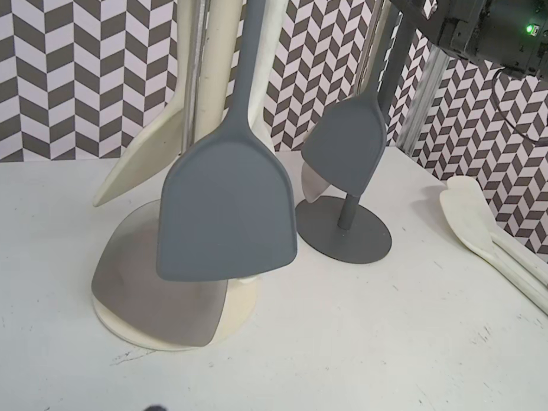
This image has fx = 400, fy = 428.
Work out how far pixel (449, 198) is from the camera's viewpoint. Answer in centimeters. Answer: 59.3
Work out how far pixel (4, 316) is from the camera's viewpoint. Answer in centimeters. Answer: 34.7
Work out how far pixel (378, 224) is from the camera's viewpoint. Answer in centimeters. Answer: 55.5
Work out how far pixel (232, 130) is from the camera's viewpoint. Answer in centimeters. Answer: 26.6
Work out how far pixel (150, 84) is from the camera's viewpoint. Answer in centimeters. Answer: 53.2
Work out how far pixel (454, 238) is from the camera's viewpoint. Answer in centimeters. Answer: 58.0
